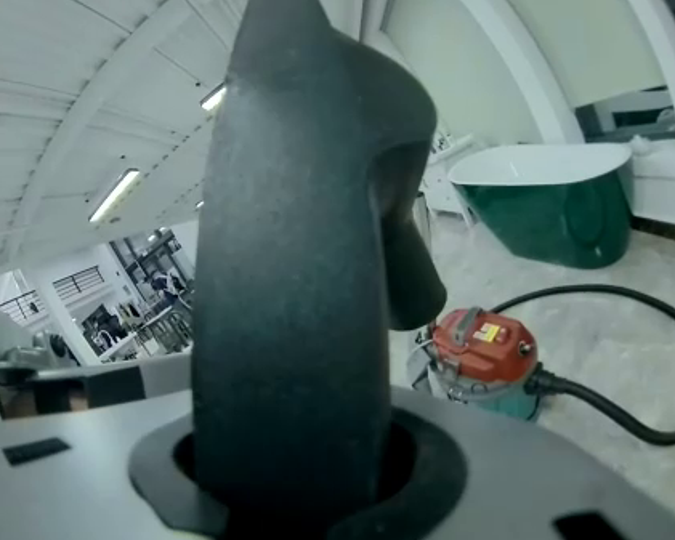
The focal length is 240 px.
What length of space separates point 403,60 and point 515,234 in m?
2.57

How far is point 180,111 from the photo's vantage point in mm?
2198

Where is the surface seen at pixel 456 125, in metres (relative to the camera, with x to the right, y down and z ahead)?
(1.382, -1.583, 2.360)

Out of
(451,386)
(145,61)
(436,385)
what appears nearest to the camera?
(451,386)

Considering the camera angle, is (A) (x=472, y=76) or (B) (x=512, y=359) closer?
(B) (x=512, y=359)

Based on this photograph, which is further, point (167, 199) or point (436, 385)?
point (167, 199)

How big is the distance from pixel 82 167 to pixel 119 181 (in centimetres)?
49.8

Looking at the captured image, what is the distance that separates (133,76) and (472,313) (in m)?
2.92

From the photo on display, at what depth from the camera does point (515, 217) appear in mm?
1267

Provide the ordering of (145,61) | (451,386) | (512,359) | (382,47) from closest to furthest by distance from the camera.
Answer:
(512,359), (451,386), (145,61), (382,47)

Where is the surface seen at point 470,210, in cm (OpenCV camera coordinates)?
(137.4, -58.3, 231.8)

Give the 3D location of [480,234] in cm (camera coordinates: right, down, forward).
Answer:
(128.9, -29.7, 204.2)

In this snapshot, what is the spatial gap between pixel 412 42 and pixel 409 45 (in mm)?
100

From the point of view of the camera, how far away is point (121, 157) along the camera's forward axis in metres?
2.16

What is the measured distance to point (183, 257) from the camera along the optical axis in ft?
21.89

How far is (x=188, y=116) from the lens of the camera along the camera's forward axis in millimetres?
2384

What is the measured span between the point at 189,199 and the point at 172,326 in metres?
3.06

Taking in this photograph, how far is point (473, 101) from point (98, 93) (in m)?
3.30

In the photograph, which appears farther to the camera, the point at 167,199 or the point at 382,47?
the point at 167,199

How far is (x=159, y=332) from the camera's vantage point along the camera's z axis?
12.921 feet

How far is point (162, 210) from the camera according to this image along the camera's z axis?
4.61 meters

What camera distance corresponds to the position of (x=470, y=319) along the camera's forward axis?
0.66 meters

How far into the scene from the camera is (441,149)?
260.5 cm
